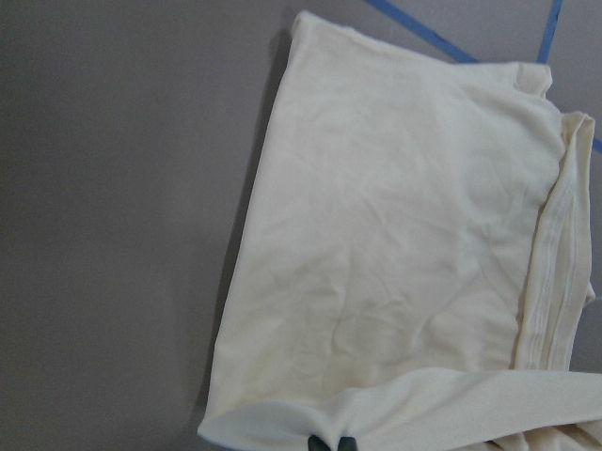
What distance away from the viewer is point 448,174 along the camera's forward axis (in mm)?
322

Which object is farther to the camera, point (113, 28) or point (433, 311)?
point (433, 311)

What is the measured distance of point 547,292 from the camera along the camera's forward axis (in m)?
0.355

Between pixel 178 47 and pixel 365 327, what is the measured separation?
215 millimetres

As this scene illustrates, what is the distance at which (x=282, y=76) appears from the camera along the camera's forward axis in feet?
0.944

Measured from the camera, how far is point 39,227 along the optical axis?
0.240 metres

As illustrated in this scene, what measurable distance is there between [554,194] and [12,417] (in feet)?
1.333

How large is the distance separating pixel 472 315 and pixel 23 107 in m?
0.323

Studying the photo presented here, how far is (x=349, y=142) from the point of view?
29.9cm

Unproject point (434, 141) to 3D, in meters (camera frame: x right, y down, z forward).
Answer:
(0.097, -0.063, 0.319)

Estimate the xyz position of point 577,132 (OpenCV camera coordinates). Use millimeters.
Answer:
(232, -80, 367)

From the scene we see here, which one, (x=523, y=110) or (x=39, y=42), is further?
(x=523, y=110)

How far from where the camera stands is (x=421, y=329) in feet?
1.022

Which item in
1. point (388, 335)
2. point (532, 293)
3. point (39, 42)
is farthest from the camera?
point (532, 293)

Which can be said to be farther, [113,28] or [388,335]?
[388,335]

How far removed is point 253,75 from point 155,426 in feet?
0.731

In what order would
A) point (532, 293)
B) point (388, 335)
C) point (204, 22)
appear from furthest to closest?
1. point (532, 293)
2. point (388, 335)
3. point (204, 22)

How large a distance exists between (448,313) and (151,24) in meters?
0.276

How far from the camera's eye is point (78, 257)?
0.246m

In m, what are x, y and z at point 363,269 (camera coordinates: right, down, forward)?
(0.042, 0.028, 0.297)

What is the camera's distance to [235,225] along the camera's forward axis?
10.81 inches

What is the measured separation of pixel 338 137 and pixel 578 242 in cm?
23.6

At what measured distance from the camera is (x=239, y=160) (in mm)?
277
